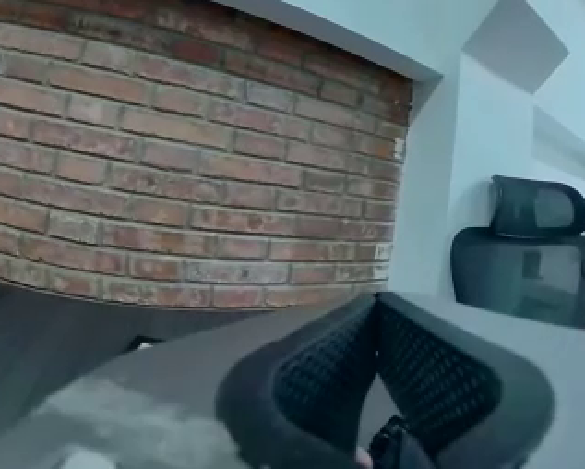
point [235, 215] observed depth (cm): 62.2
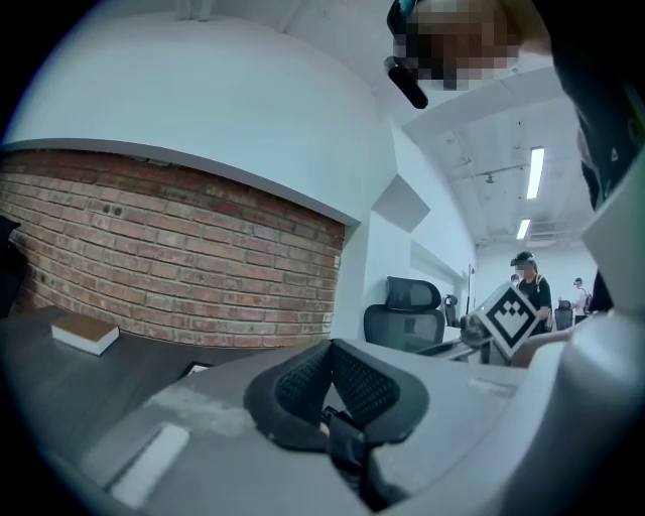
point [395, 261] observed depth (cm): 76.6
